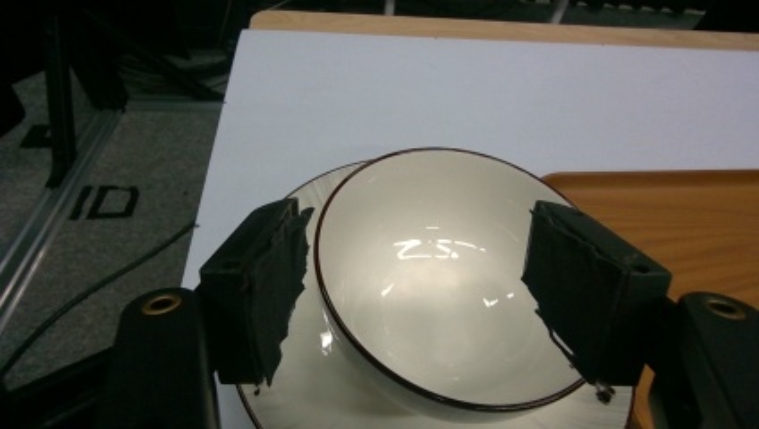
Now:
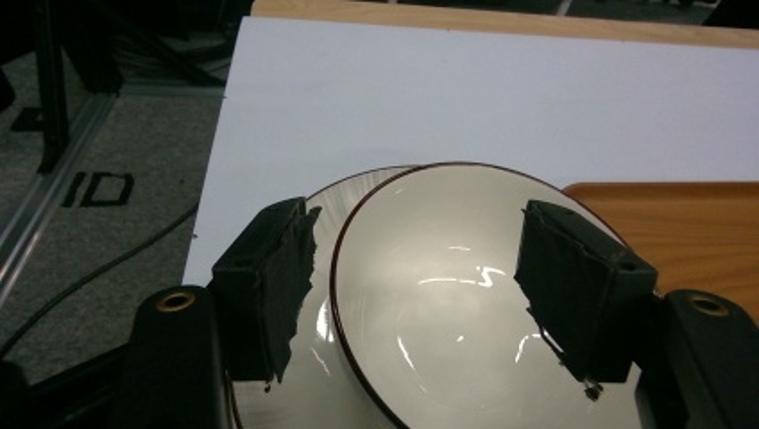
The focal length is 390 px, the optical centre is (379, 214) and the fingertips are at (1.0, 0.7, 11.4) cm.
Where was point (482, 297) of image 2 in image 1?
[461, 274]
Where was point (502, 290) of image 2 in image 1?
[483, 267]
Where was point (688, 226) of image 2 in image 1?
[661, 211]
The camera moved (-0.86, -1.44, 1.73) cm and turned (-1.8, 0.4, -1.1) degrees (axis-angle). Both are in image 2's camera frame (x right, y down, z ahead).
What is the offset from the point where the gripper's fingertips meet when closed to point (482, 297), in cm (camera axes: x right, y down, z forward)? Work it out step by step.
In image 1: (461, 274)
Lens distortion: small
Without the rotation = (461, 274) rotated by (1.8, -0.4, 1.1) degrees = (457, 263)
Shift in y = 263 − 297 = -34 px
Pixels from centre = 263 − 214 = 49 px
Depth = (focal length × move down − pixels from centre × move ahead) ÷ shift = (390 × (-1.44) − 49 × 1.73) ÷ (-34) = (-561.6 − 84.77) ÷ (-34) = -646.37 ÷ (-34) = 19.0 cm
Right of the camera = (x − centre x) × depth ÷ focal length = (482 − 379) × 19.0 ÷ 390 = 5.0 cm
Down from the camera = (y − centre y) × depth ÷ focal length = (297 − 214) × 19.0 ÷ 390 = 4.0 cm
Offset = (right, down, depth) − fingertips = (5.0, 4.0, 19.0) − (1.0, 0.7, 11.4) = (4.0, 3.3, 7.6) cm
Would the fingertips close on that exact spot? no
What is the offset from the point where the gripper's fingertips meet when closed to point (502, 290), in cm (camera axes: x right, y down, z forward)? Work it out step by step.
In image 1: (483, 267)
Lens distortion: small
Without the rotation = (483, 267) rotated by (1.8, -0.4, 1.1) degrees = (479, 256)
Shift in y = 256 − 290 = -34 px
Pixels from centre = 256 − 214 = 42 px
Depth = (focal length × move down − pixels from centre × move ahead) ÷ shift = (390 × (-1.44) − 42 × 1.73) ÷ (-34) = (-561.6 − 72.66) ÷ (-34) = -634.26 ÷ (-34) = 18.7 cm
Right of the camera = (x − centre x) × depth ÷ focal length = (502 − 379) × 18.7 ÷ 390 = 5.9 cm
Down from the camera = (y − centre y) × depth ÷ focal length = (290 − 214) × 18.7 ÷ 390 = 3.6 cm
Offset = (right, down, depth) − fingertips = (5.9, 3.6, 18.7) − (1.0, 0.7, 11.4) = (4.9, 2.9, 7.3) cm
Would the fingertips close on that exact spot? no
